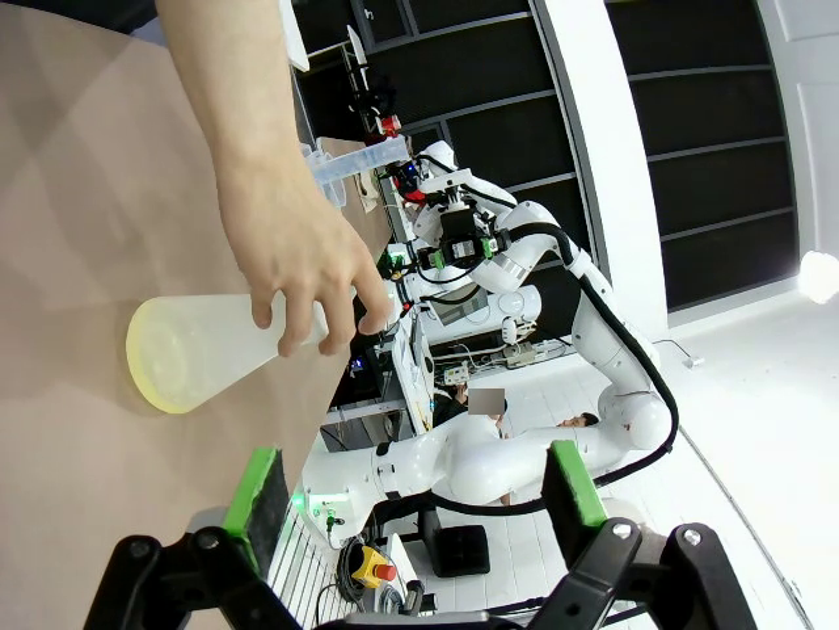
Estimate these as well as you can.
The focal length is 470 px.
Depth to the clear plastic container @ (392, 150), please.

From the lens, the clear plastic container @ (392, 150) is about 25 in away.

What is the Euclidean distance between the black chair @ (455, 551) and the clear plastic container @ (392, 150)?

The direct distance between the black chair @ (455, 551) and the clear plastic container @ (392, 150) works out to 113 in.

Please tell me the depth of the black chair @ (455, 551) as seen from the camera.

The black chair @ (455, 551) is at a depth of 114 in.

